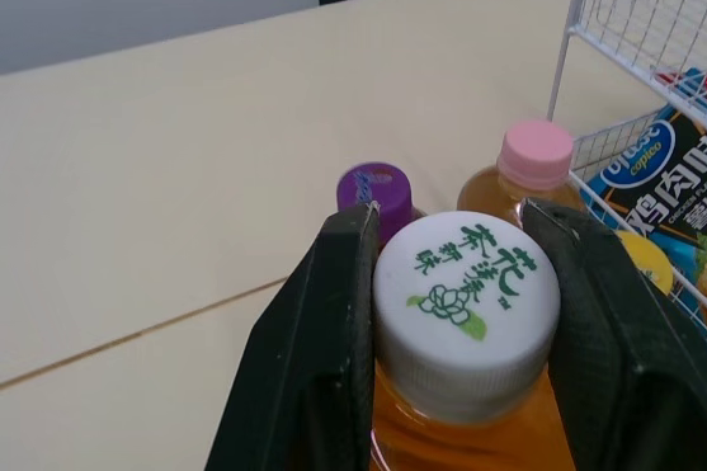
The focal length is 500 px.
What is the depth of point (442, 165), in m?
0.42
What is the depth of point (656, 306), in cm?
6.4
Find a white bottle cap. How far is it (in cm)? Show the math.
Position in the image: (463, 286)
Edges: (466, 212), (466, 423)
Apparent span = 423 - 212 = 211 px
Real span ~ 3.4 cm
Distance from the camera = focal length * real span / apparent span = 500 * 3.4 / 211 = 8.1 cm
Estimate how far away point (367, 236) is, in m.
0.09
